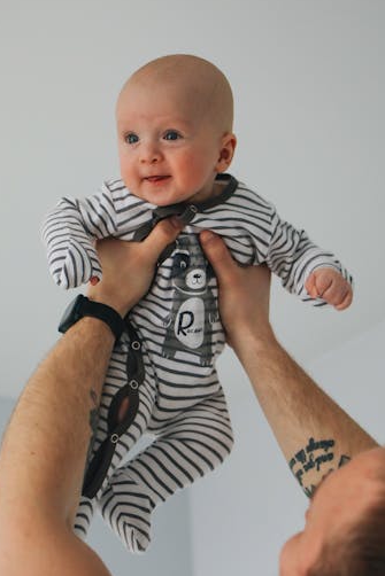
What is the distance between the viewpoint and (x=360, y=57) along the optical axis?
2.09m

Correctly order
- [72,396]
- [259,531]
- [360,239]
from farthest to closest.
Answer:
1. [259,531]
2. [360,239]
3. [72,396]

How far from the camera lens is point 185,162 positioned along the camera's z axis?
1.06 meters

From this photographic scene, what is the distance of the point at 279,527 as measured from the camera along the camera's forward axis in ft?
10.6

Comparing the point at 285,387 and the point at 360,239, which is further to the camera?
the point at 360,239

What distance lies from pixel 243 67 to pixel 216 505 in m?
1.98

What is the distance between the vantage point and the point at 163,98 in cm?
107

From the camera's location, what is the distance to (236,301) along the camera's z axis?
1120 mm

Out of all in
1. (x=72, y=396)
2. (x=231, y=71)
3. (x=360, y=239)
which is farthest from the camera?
(x=360, y=239)

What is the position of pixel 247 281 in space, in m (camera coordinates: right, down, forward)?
(0.06, -0.01, 1.14)

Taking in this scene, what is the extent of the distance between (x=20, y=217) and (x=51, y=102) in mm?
492

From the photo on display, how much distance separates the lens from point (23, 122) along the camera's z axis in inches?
88.4

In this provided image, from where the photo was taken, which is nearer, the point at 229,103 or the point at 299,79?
the point at 229,103

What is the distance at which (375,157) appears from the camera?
2.39 meters

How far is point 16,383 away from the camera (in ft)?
11.6

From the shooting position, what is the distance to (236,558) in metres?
3.45

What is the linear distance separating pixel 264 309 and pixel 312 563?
1.46ft

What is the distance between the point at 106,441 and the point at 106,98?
1.33 m

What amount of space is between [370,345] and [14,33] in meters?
1.66

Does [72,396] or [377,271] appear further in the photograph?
[377,271]

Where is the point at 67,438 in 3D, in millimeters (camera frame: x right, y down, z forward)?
(-108, 130, 855)

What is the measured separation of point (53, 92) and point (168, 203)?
116 centimetres

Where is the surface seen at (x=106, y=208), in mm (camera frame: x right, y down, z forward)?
(-97, -90, 1121)
